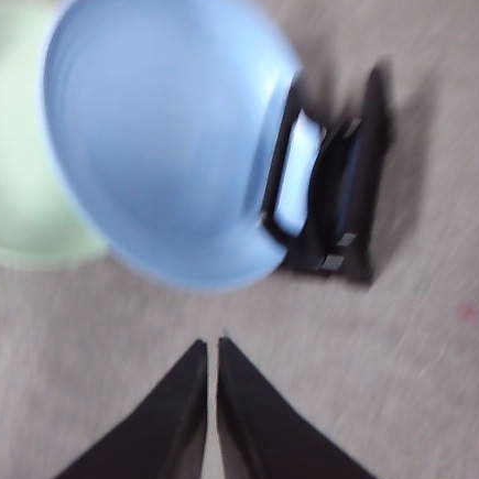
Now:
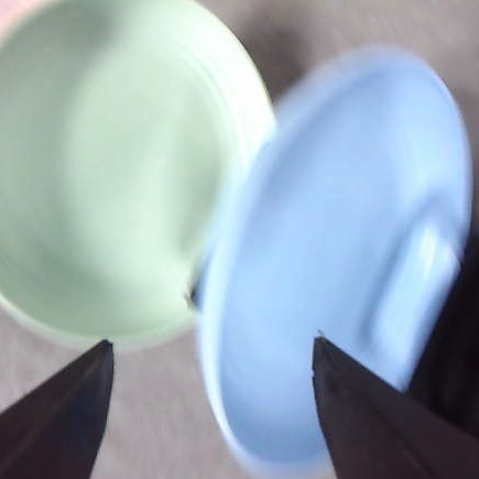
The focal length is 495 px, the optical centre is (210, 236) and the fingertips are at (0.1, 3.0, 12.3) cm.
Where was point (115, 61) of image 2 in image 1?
[8, 61]
